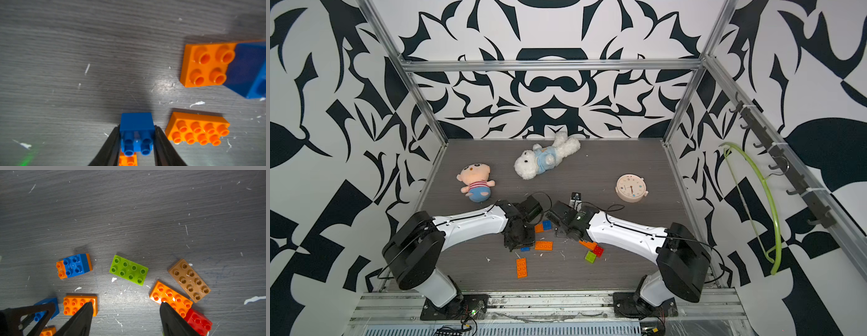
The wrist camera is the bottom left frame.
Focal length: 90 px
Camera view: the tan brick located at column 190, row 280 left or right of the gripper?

Right

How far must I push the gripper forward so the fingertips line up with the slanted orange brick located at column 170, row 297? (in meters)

0.045 meters

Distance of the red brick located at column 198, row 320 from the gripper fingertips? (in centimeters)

12.2 centimeters

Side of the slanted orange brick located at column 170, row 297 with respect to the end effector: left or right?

Right

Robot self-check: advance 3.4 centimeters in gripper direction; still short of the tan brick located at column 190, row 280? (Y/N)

Y

